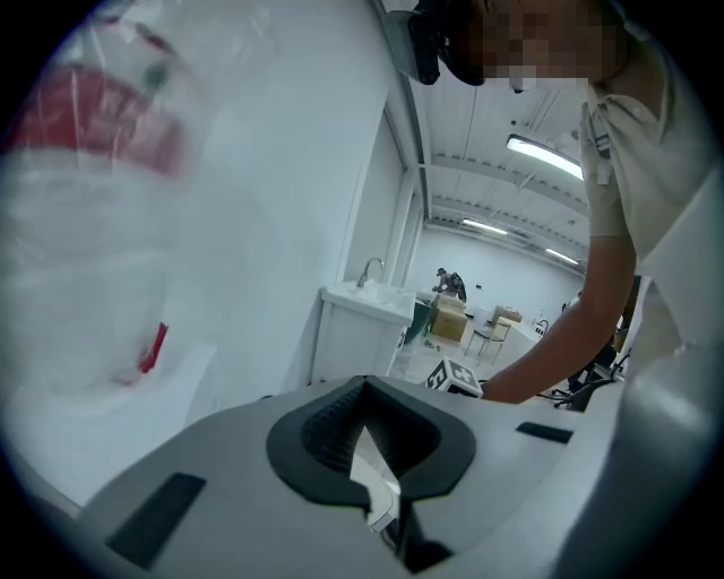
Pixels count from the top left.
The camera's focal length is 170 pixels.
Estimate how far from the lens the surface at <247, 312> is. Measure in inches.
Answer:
21.7 inches
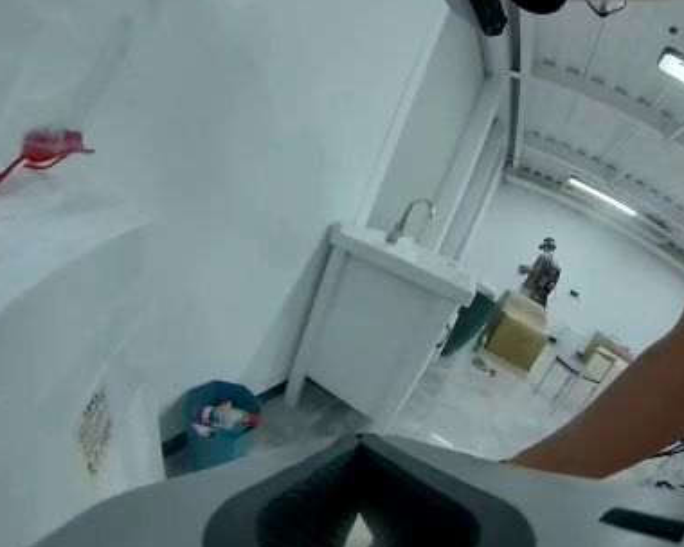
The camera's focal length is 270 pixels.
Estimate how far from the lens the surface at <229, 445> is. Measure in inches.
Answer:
22.9 inches
